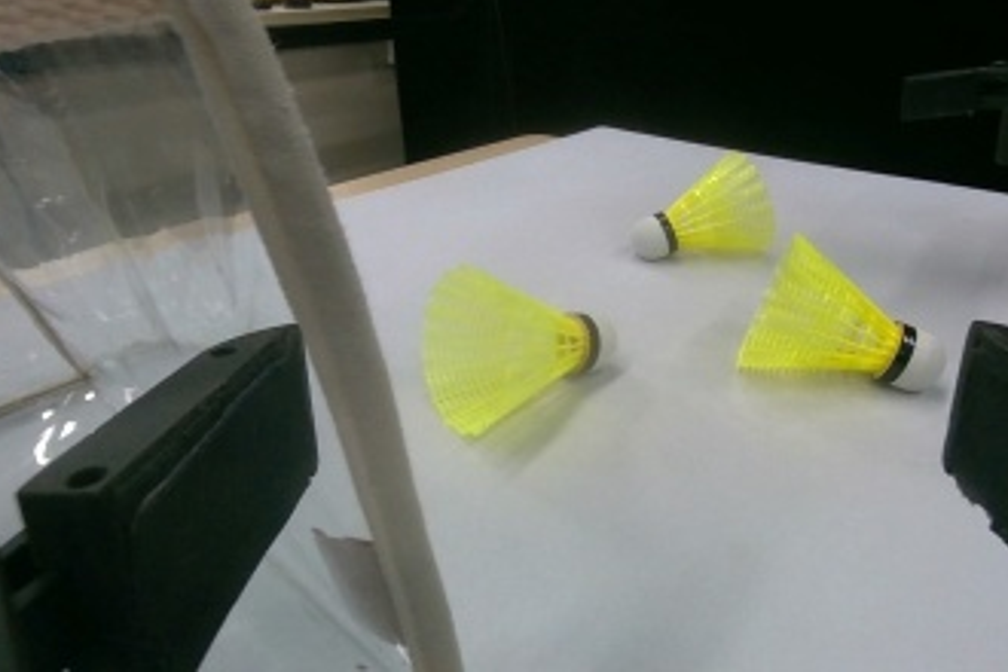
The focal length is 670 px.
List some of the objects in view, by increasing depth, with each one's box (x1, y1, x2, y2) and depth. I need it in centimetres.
- yellow shuttlecock: [422, 266, 614, 437], 26.2 cm
- yellow shuttlecock: [739, 235, 944, 391], 28.4 cm
- yellow shuttlecock: [629, 153, 776, 260], 40.0 cm

